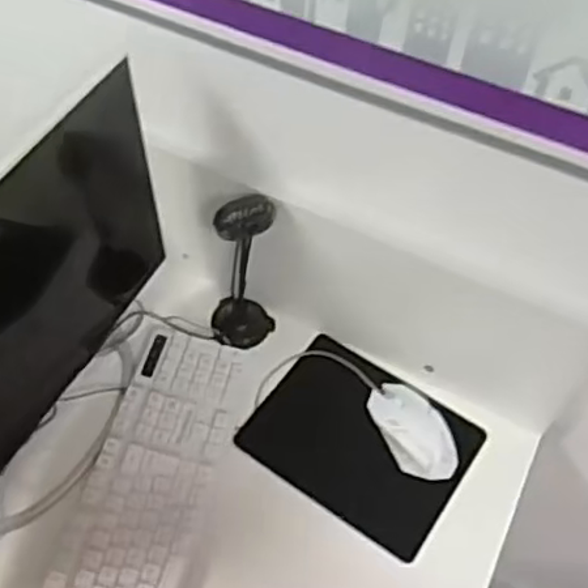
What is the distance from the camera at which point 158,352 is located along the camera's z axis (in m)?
0.89

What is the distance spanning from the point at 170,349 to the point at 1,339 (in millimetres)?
217

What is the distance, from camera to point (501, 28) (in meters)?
0.57

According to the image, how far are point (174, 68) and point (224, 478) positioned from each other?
423 millimetres

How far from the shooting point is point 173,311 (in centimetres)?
97.8

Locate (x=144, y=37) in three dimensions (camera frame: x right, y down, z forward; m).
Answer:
(-0.148, -0.253, 0.772)

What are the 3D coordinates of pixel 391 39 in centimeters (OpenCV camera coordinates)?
(7.5, -19.8, 62.1)

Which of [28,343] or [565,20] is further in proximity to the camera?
[28,343]

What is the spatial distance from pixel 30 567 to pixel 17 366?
266 mm

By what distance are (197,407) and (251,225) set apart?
219mm

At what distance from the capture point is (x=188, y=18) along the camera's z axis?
74.6 cm

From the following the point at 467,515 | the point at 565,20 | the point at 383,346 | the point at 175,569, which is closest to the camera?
the point at 565,20

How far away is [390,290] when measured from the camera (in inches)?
36.32

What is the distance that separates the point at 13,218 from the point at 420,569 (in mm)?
683

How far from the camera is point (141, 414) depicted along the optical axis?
852 mm

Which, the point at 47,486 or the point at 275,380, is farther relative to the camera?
the point at 275,380

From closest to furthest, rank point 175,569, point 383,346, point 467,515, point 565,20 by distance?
point 565,20 → point 175,569 → point 467,515 → point 383,346

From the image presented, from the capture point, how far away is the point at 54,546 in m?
0.77

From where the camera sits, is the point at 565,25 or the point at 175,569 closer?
the point at 565,25

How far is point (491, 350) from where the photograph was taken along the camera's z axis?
897 mm

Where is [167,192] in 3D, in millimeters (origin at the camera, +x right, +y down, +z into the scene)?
(-149, -119, 926)

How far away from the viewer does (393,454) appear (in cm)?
87.4

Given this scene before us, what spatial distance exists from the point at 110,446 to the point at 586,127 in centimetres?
55.3
